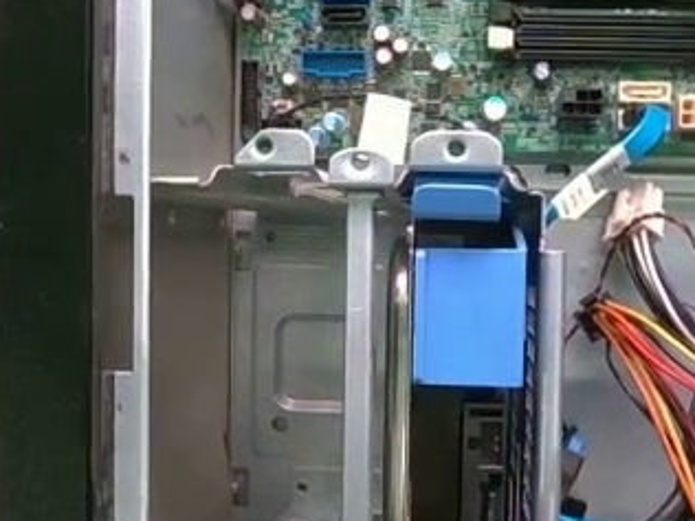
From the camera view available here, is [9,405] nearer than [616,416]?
Yes

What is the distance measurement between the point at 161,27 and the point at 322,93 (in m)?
0.078

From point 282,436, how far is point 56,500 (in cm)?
17.5

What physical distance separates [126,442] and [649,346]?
15.7 centimetres

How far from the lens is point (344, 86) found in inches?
12.18

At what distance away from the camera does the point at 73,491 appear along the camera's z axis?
15.8 centimetres

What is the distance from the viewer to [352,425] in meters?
0.173

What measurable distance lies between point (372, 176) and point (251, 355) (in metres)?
0.178

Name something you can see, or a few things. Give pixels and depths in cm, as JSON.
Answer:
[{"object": "disk", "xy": [467, 315], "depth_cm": 16.5}, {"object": "silver sheet-metal drive cage", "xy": [355, 405], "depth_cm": 17.2}]

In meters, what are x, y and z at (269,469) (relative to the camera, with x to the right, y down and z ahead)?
(-0.029, 0.079, 0.330)

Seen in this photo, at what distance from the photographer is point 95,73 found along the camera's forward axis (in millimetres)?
158

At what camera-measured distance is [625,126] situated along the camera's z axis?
29.7cm

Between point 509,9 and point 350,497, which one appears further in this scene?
point 509,9

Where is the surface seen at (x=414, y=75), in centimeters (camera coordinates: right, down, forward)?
(2.4, -6.5, 30.7)

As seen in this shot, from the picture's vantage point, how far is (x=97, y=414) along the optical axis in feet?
0.522

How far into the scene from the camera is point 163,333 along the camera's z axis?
0.250 m

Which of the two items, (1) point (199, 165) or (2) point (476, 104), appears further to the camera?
(2) point (476, 104)

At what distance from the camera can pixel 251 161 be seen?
0.169 metres
